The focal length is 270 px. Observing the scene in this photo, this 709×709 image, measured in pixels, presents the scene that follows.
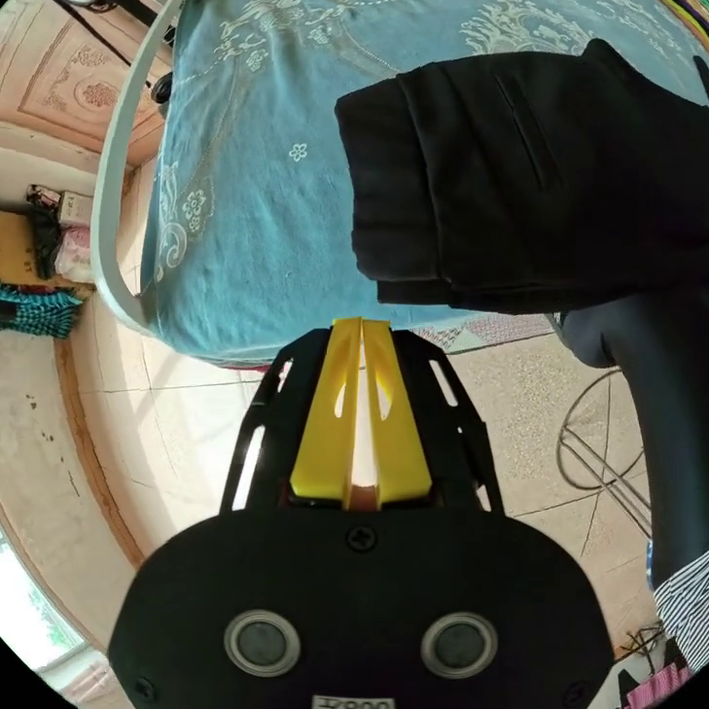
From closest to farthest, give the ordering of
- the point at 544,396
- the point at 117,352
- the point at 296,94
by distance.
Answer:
the point at 296,94 → the point at 544,396 → the point at 117,352

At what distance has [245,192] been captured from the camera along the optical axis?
1.262ft

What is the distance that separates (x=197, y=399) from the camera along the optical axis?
1551 millimetres

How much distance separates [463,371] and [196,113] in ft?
4.146

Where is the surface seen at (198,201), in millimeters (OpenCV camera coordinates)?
(-292, -276, 410)

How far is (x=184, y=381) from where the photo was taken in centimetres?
156.1

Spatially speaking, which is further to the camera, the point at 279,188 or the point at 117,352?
the point at 117,352

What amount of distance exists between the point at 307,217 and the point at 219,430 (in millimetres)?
1552

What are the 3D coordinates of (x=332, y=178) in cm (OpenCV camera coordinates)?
(-3.4, -25.5, 34.8)

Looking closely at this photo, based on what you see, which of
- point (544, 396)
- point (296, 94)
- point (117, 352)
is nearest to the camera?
point (296, 94)

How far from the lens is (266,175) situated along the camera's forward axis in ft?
1.221

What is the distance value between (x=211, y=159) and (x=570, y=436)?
163.0 centimetres

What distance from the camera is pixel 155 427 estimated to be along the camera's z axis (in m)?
1.737

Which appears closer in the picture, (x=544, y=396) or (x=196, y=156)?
(x=196, y=156)

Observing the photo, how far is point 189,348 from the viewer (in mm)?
461

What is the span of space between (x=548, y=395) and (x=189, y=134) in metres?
1.532

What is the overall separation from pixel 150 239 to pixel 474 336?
3.831ft

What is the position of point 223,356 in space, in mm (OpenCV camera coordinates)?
(-249, 7, 489)

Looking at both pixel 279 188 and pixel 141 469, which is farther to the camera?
pixel 141 469

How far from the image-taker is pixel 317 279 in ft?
1.230

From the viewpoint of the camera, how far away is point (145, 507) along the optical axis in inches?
81.01

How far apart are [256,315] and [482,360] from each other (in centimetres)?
100.2

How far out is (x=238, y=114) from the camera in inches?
14.64
